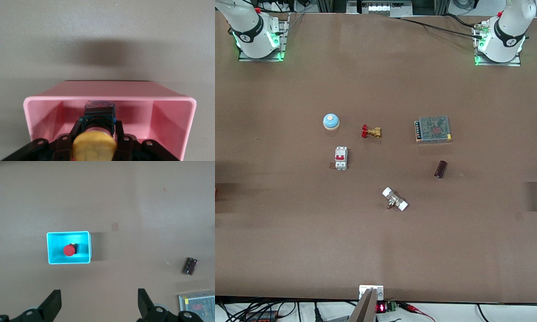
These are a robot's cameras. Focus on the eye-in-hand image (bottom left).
In the wrist view, how should the gripper be shifted to sit in line with the cyan box located at (52, 249) (cm)? A rough figure will do. Tell me briefly.
Answer:
That's 19 centimetres left and 1 centimetre up.
What's the remaining forward stroke to the cyan box located at (52, 249) (cm)? A rough figure will do. Tell me briefly.
Answer:
30 centimetres in the pointing direction.
